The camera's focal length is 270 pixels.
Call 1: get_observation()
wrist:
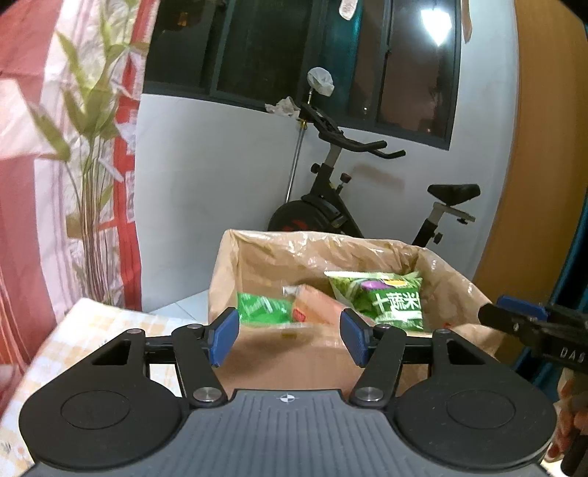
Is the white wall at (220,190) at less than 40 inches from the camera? no
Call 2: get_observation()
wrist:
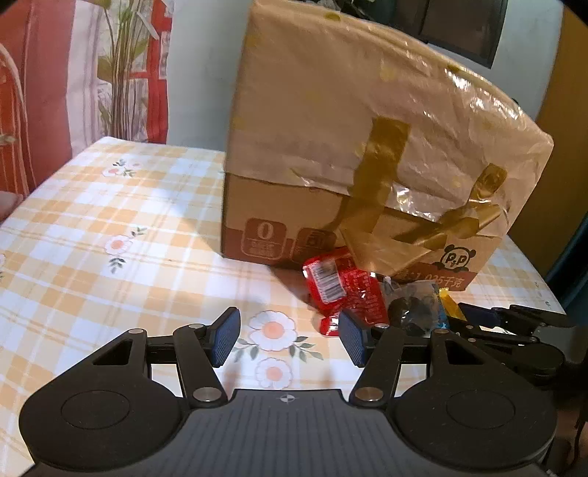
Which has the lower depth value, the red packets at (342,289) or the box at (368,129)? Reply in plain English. The box, by the look of it.
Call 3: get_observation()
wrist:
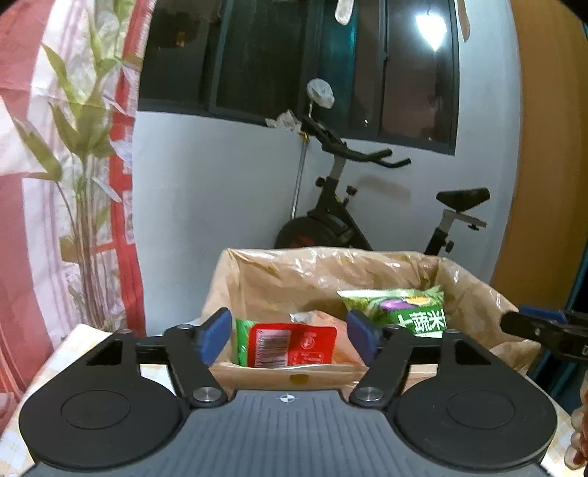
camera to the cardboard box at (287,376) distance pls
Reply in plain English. Roughly 5.1 inches.
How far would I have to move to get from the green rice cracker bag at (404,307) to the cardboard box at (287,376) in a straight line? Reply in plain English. Close to 7.0 inches.
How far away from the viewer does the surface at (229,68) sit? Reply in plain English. 48.2 inches, roughly.
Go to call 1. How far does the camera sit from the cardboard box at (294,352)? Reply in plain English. 7.0 inches or so.
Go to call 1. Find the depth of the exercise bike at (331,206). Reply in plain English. Somewhere near 53.1 inches.
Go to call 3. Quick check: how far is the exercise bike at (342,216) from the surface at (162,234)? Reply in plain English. It comes to 32.7 inches.
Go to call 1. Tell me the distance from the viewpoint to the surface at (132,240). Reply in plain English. 27.5 inches.
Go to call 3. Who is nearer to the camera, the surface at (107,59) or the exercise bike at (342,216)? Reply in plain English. The surface at (107,59) is nearer.
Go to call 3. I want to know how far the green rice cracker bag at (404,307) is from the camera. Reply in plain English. Somewhere near 10.2 inches.
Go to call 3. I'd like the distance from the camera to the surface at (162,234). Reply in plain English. Around 41.4 inches.
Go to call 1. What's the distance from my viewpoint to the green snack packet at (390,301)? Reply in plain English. Somewhere near 11.4 inches.
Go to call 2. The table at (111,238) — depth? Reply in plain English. It's 9.6 inches away.
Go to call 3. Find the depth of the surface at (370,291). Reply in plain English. The surface at (370,291) sits about 11.2 inches away.
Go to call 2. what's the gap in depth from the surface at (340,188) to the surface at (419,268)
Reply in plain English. The gap is 2.2 inches.
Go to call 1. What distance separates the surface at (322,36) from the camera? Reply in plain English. About 59.8 inches.
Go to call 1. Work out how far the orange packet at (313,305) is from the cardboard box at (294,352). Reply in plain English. Just about 3.3 inches.
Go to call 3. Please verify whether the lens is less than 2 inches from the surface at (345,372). no
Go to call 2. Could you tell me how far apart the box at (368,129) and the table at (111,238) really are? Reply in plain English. They're about 10.2 inches apart.
